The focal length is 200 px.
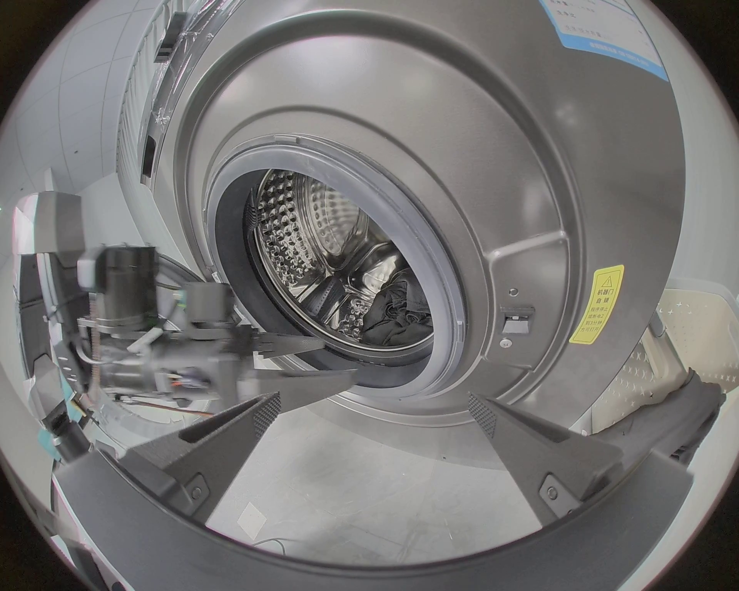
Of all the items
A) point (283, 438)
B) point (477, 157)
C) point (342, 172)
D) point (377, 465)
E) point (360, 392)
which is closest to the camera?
point (477, 157)

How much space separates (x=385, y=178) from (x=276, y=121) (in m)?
0.085

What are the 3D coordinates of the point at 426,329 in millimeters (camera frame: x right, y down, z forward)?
(89, 55, 308)

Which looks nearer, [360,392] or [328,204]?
[360,392]

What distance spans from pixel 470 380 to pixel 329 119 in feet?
0.725

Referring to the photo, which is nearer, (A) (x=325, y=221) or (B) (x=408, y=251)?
(B) (x=408, y=251)

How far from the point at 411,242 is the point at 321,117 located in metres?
0.087

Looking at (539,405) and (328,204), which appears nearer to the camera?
(539,405)

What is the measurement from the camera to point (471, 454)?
278 mm

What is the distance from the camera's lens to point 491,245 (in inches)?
3.62

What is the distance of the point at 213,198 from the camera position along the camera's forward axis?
155mm

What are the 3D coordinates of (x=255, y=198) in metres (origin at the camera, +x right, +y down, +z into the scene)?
(-0.143, -0.121, 0.214)

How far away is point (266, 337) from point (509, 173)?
9.05 inches

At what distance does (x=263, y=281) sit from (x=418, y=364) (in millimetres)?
277

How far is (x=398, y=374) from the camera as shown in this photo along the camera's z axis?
0.261 metres

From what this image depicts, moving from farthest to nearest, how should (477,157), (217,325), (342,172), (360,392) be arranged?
1. (360,392)
2. (217,325)
3. (342,172)
4. (477,157)

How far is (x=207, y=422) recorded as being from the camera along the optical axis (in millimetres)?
51

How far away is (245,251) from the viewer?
271 millimetres

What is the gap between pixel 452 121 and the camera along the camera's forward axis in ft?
0.210

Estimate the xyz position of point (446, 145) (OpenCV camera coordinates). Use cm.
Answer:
(3.4, -6.7, 7.2)

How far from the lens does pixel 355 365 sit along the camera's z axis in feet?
1.066

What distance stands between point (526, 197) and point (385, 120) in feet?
0.242

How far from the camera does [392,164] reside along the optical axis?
89 mm
